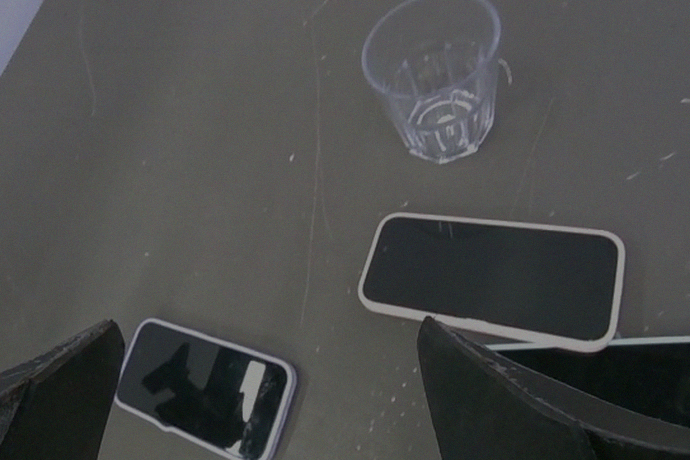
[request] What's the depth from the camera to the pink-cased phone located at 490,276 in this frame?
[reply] Its depth is about 12.2 inches.
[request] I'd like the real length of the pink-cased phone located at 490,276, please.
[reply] 6.0 inches or so.
